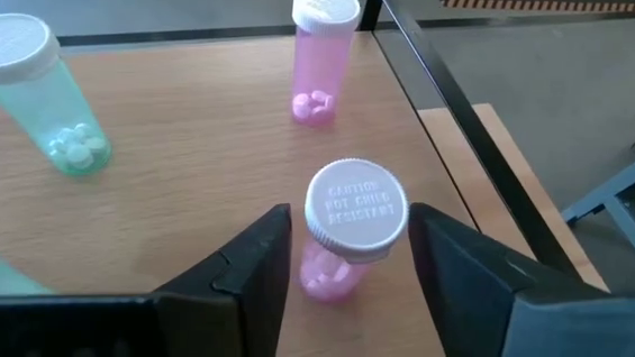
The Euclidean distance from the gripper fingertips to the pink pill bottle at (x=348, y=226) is 0.02 metres.
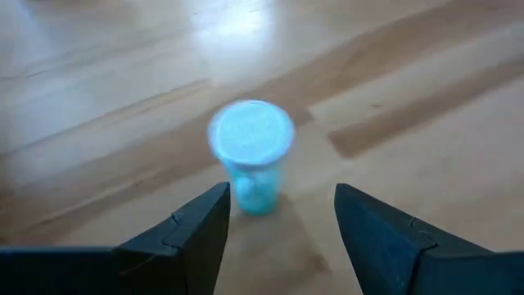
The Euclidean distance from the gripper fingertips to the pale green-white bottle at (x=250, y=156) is 0.03 metres.
